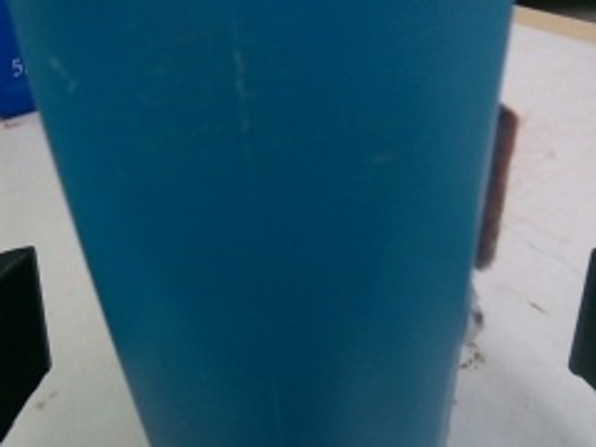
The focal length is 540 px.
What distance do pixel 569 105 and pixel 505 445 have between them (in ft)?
0.716

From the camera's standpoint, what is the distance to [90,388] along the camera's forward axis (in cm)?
16.4

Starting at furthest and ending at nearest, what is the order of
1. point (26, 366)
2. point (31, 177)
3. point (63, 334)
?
1. point (31, 177)
2. point (63, 334)
3. point (26, 366)

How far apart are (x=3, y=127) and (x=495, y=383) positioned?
0.312 meters

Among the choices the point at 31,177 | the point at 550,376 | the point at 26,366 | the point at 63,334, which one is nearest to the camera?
the point at 26,366

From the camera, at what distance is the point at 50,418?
15.5 cm

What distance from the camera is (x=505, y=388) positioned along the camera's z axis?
0.159 meters

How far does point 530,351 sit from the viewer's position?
170 mm

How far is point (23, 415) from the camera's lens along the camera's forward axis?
156 millimetres

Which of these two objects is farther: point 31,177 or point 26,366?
point 31,177

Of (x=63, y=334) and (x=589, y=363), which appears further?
(x=63, y=334)

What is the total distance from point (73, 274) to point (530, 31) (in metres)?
0.354

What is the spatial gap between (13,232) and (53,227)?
0.018 meters

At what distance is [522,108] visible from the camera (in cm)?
30.2

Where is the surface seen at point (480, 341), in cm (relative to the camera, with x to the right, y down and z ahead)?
(5.7, 3.7, 17.4)

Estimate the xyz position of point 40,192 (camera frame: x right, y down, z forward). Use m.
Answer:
(-0.129, -0.016, 0.261)

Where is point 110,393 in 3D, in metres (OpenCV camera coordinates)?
(-0.058, 0.053, 0.162)

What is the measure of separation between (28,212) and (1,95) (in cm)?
12.5

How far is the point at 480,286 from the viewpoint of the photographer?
0.634 feet

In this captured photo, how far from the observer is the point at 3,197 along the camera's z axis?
26.0 cm

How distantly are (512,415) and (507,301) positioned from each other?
1.78 inches

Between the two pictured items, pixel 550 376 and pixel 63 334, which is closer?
pixel 550 376

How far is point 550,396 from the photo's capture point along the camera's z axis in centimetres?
15.6
